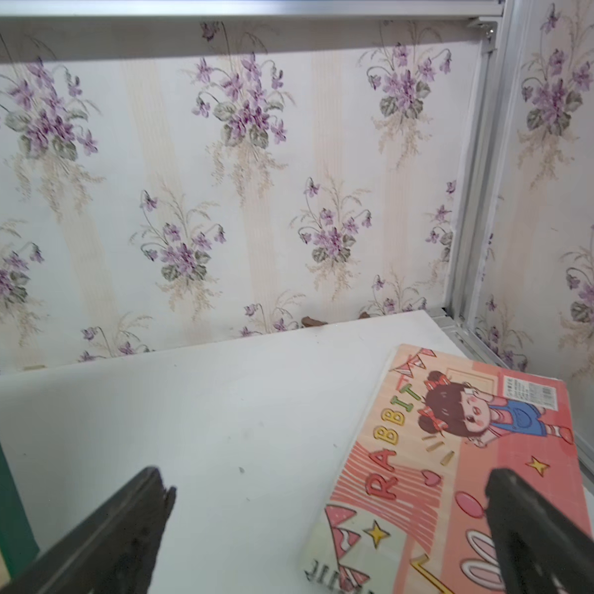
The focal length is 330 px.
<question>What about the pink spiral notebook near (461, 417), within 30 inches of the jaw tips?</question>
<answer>yes</answer>
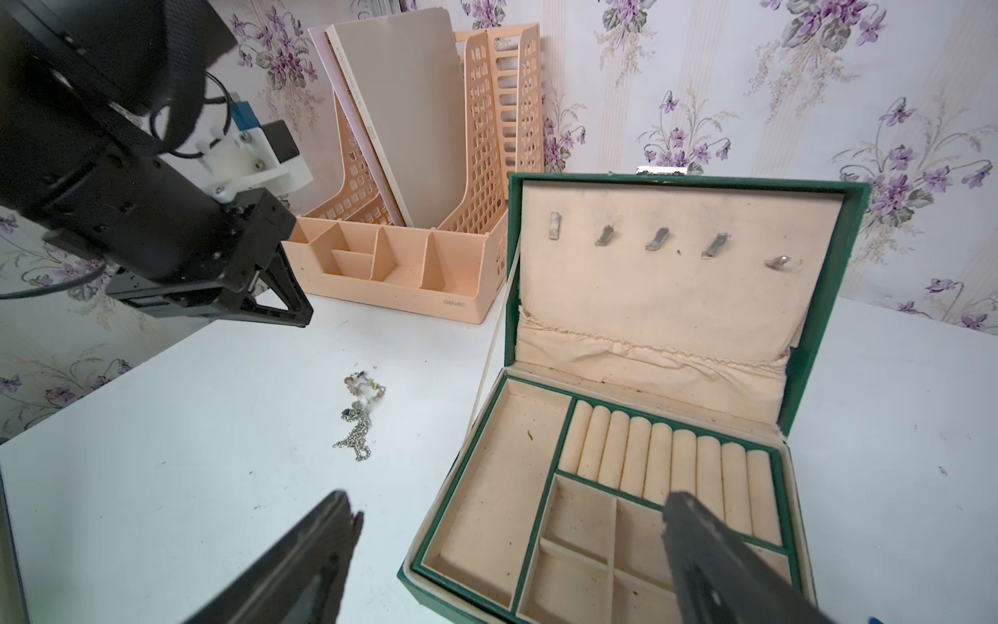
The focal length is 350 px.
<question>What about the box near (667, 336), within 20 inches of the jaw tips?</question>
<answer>yes</answer>
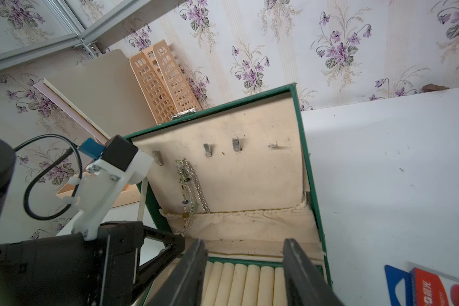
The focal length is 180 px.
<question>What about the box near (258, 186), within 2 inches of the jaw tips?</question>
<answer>no</answer>
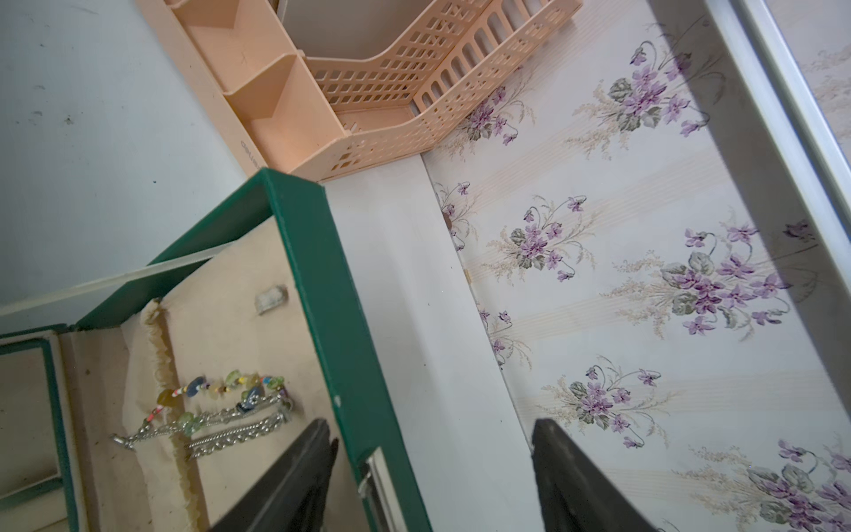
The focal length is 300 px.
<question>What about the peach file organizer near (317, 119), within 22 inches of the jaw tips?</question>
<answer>yes</answer>
